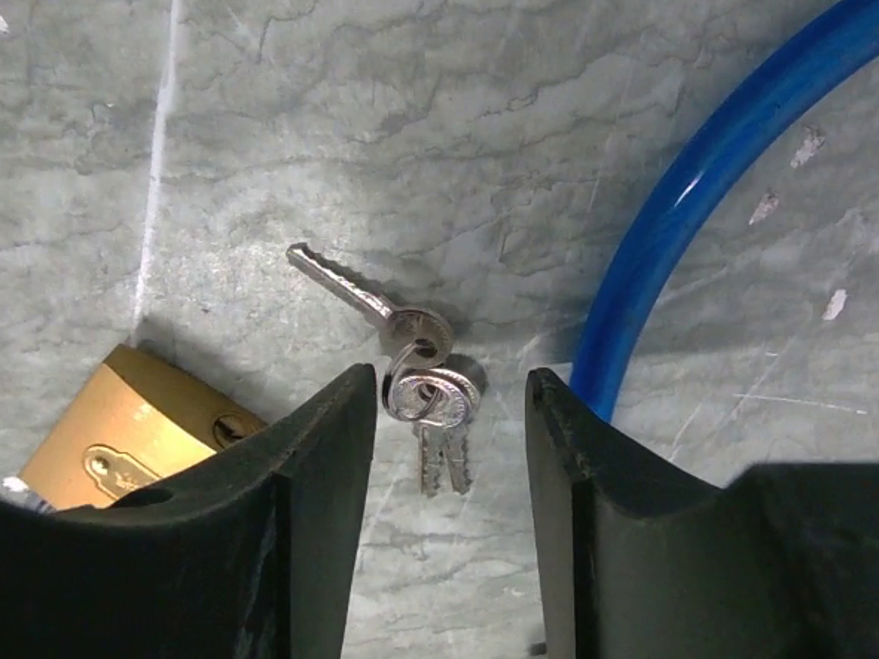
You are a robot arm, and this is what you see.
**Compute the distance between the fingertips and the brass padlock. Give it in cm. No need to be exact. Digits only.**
7

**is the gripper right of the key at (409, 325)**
Yes

